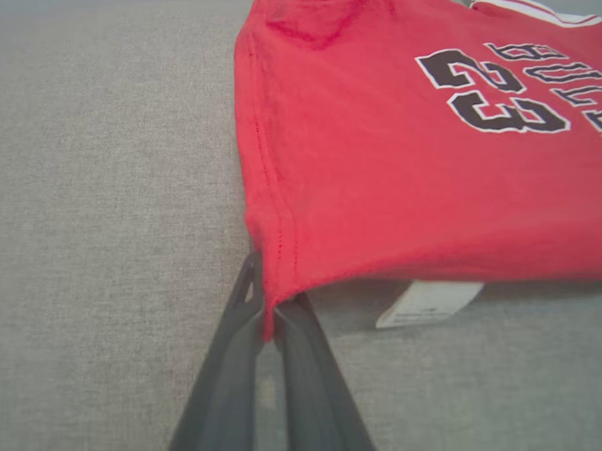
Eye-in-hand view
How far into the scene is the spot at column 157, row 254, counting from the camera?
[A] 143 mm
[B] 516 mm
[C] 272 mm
A
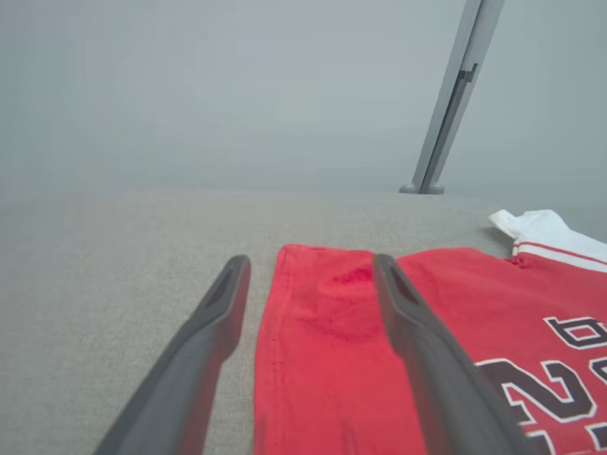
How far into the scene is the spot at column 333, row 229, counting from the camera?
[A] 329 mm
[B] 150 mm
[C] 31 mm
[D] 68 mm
A
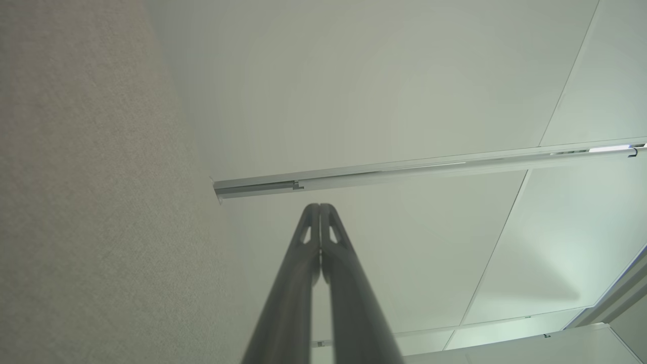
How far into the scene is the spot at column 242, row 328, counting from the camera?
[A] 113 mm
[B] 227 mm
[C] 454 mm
C
